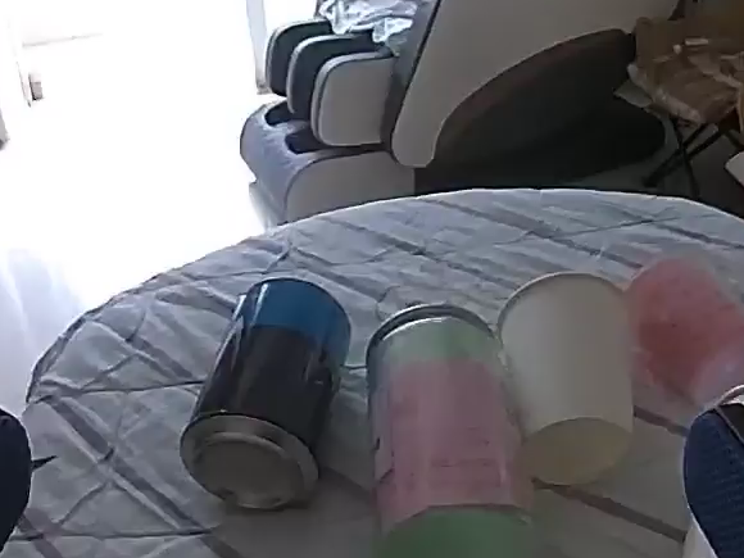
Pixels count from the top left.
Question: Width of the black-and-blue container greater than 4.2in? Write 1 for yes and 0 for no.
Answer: 0

